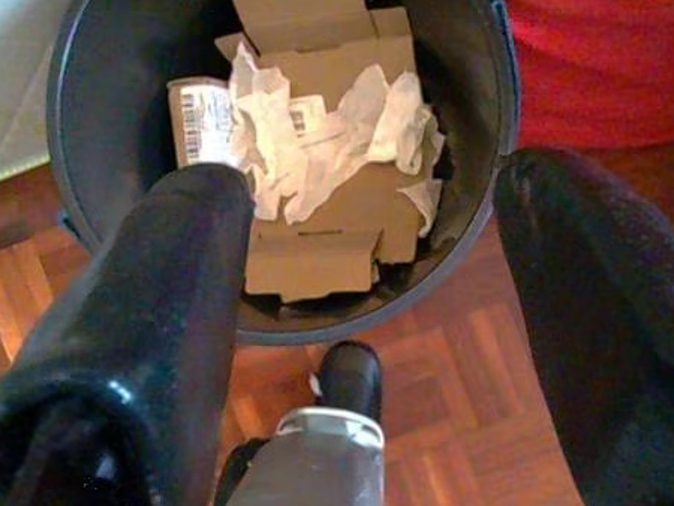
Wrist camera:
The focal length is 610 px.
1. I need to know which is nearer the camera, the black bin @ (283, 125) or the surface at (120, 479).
For the black bin @ (283, 125) versus the surface at (120, 479), closer to the camera is the surface at (120, 479).
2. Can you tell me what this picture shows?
A camera looks down past dark gripper fingers at a round black bin holding flattened cardboard and crumpled white paper, standing on a wooden parquet floor.
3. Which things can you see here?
I can see a black bin, brown cardboard, crumpled white paper, labels with barcodes, black gripper fingers, a wooden floor and something red.
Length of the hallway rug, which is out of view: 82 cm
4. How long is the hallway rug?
The hallway rug is 82 cm long.
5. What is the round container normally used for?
Holding rubbish.
